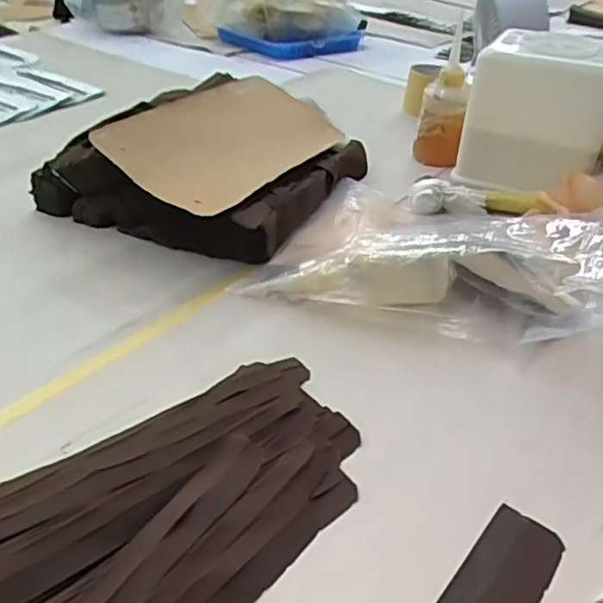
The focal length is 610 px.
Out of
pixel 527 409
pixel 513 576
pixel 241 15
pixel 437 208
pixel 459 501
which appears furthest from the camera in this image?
pixel 241 15

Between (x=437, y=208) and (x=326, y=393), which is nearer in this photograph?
(x=326, y=393)

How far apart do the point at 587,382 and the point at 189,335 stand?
12.19 inches

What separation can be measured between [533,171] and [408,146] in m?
0.245

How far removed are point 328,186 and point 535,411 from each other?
36.9cm

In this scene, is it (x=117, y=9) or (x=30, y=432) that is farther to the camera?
(x=117, y=9)

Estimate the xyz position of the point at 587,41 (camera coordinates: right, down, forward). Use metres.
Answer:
(0.859, -0.781, 1.849)

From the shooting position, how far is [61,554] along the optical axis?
0.325m

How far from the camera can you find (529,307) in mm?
503

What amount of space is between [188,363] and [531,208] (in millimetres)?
446

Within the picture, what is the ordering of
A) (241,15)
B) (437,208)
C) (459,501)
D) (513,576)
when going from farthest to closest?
(241,15), (437,208), (459,501), (513,576)

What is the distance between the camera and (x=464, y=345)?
0.494m

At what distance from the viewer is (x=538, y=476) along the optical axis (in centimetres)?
38.9

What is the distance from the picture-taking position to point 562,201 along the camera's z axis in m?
0.654

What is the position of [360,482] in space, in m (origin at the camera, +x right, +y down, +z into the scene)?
(0.037, 0.113, 0.382)

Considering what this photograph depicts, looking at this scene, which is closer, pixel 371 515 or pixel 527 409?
pixel 371 515

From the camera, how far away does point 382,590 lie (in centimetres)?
32.5

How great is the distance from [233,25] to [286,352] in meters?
1.097

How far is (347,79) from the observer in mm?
1083

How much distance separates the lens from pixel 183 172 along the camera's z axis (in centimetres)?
57.8

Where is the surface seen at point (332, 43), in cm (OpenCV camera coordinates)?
(6.7, -56.8, 135.4)

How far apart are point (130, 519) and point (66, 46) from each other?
112.8 cm

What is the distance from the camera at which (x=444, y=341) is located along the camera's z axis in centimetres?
49.8
